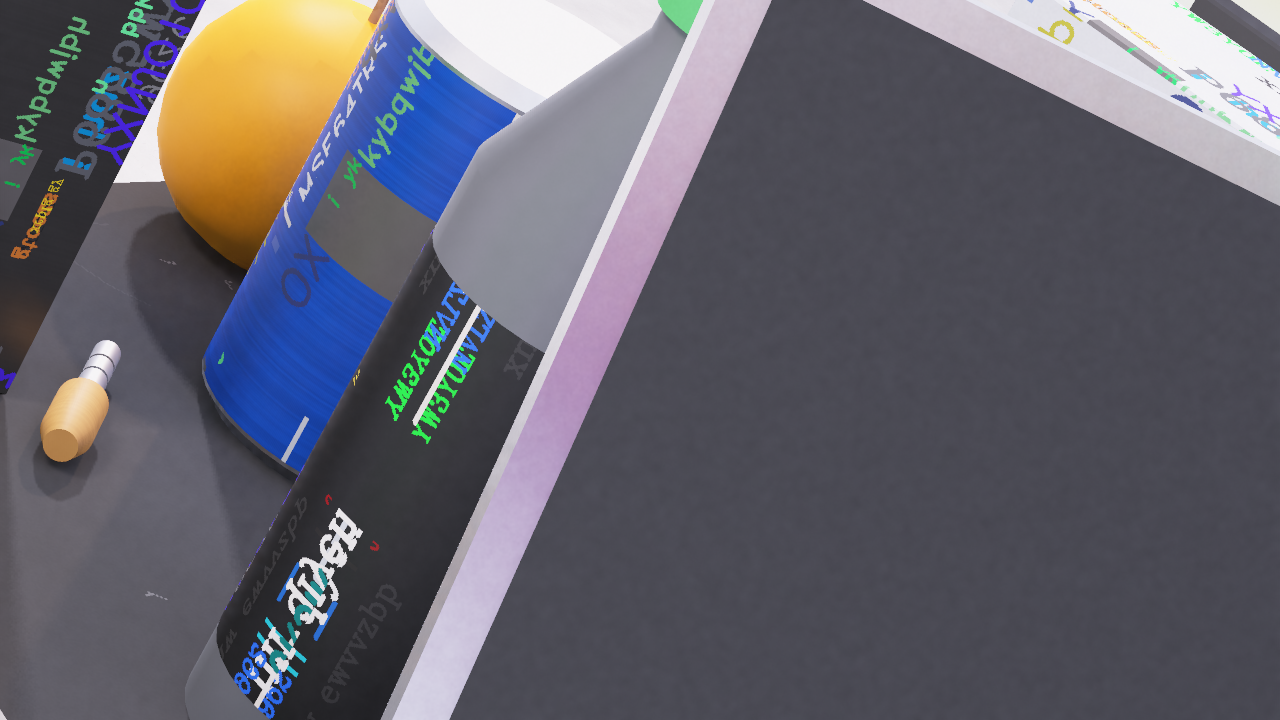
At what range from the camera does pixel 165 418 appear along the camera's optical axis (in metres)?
0.832

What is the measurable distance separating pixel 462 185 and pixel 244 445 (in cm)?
17.0

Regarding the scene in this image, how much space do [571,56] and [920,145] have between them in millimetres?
214

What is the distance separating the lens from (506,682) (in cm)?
62.0

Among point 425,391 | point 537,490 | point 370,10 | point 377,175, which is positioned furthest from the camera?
point 370,10

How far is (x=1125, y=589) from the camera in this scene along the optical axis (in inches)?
25.42

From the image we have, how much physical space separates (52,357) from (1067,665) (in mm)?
285

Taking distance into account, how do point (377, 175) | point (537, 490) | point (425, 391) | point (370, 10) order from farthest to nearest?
1. point (370, 10)
2. point (377, 175)
3. point (425, 391)
4. point (537, 490)

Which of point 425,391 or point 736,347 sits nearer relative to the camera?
point 736,347

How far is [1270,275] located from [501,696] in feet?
0.510

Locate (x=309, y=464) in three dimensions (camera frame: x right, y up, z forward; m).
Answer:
(-0.064, -0.020, 0.712)

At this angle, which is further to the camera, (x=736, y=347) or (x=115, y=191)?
(x=115, y=191)

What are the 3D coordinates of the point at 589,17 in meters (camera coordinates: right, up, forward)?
(-0.059, 0.398, 4.255)

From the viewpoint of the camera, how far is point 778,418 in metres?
0.628

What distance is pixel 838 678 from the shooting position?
0.634 m

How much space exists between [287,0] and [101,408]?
5.98 inches

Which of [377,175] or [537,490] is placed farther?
[377,175]

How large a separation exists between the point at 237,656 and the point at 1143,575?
182 mm

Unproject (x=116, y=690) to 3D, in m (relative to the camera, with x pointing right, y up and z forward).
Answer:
(-0.103, -0.065, 0.720)

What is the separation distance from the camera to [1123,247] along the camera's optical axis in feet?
2.102

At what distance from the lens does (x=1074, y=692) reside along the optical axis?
64.5 cm

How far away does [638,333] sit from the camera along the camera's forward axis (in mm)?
621

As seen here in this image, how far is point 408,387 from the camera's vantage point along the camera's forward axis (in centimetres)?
68.7
